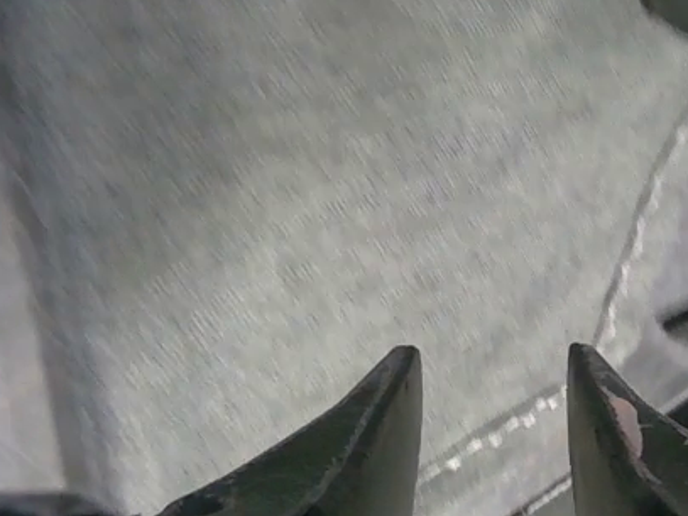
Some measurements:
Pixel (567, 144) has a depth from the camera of 10 inches.
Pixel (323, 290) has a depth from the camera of 8 inches.
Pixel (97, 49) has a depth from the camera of 6 inches.
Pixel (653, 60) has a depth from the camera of 10 inches.
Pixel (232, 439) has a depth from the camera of 9 inches.
